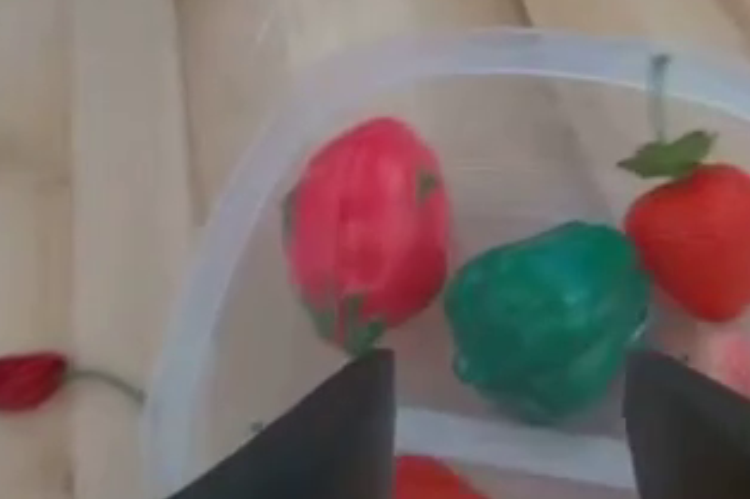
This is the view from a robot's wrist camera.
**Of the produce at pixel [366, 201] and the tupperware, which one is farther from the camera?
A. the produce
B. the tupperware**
B

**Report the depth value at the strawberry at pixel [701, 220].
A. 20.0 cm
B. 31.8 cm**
A

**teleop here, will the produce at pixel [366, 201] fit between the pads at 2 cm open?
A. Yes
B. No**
B

